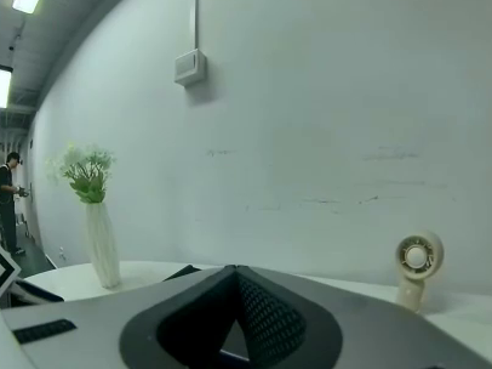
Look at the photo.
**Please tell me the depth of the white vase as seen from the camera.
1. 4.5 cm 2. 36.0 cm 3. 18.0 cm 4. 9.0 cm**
2.

